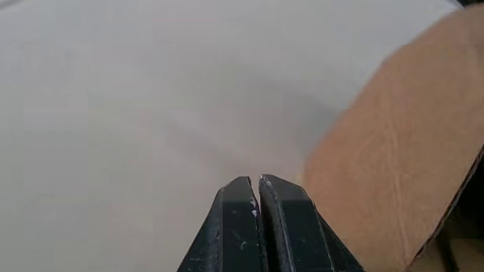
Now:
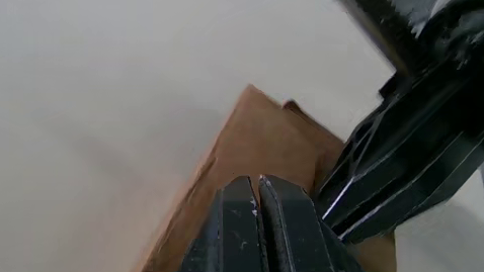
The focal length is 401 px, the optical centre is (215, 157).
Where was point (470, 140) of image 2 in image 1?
moved
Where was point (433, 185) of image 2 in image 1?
moved
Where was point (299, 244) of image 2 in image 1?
on the gripper
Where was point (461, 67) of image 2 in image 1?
out of view
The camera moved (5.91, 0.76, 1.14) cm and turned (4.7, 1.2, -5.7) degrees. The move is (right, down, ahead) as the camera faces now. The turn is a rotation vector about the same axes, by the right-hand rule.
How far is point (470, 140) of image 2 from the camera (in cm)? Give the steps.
Same point in image 1: it moved, so can't triangulate
Depth ≈ 11.2 cm
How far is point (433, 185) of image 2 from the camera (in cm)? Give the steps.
Same point in image 1: it moved, so can't triangulate
Depth ≈ 10.3 cm
